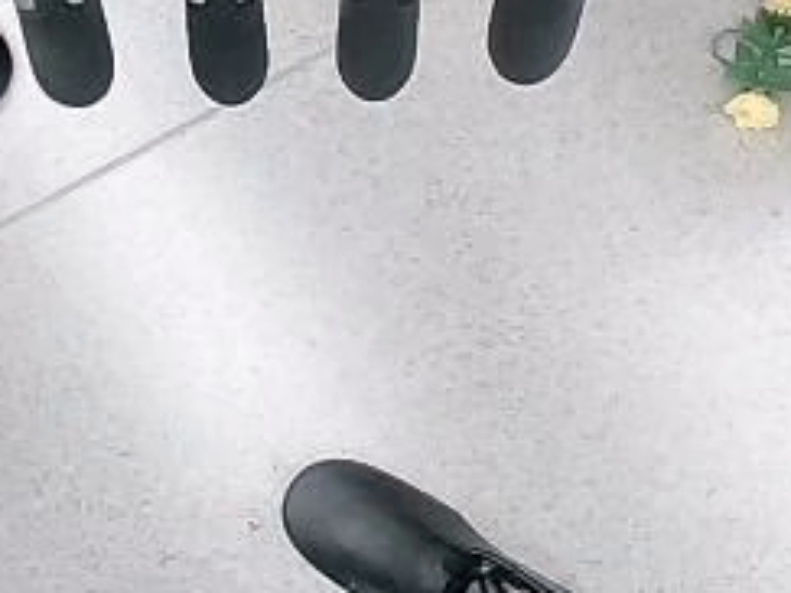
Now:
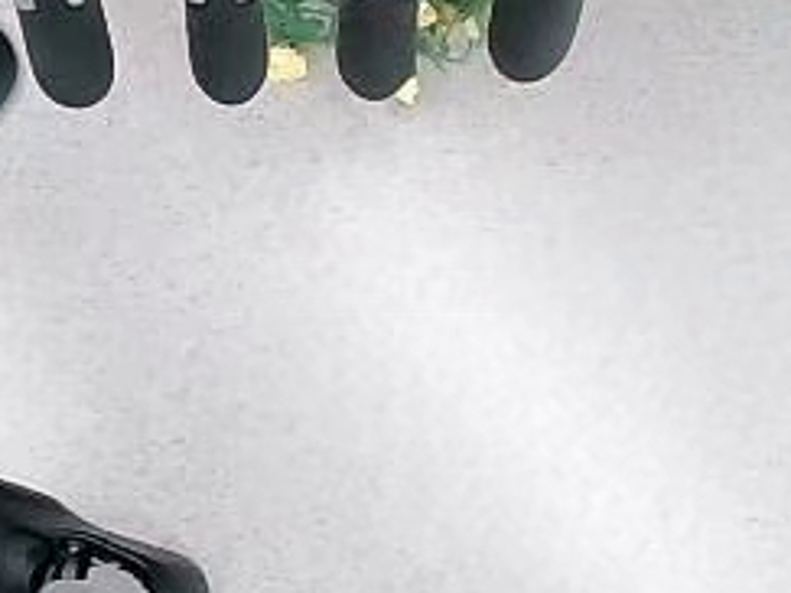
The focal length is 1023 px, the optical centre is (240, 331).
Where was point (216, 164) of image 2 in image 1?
[669, 209]
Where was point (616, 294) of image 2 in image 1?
out of view
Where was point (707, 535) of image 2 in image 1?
out of view
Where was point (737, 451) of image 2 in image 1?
out of view
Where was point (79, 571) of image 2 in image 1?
out of view
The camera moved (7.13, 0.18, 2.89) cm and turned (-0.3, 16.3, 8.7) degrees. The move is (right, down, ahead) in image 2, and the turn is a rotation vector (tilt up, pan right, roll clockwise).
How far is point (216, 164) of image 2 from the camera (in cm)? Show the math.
Same point in image 1: (669, 209)
Lens distortion: small
Without the rotation = (669, 209) rotated by (0.3, -16.3, -8.7) degrees = (335, 174)
Parallax in x = 335 − 216 = 119 px
Pixels from centre = 335 − 240 = 95 px
Depth = (focal length × move right − pixels from centre × move ahead) / parallax = (1023 × 7.13 − 95 × 2.89) / 119 = (7293.99 − 274.55) / 119 = 7019.44 / 119 = 59.0 cm
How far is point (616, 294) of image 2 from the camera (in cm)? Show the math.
Same point in image 1: out of view, so can't triangulate
Depth by eye ≈ 61.8 cm
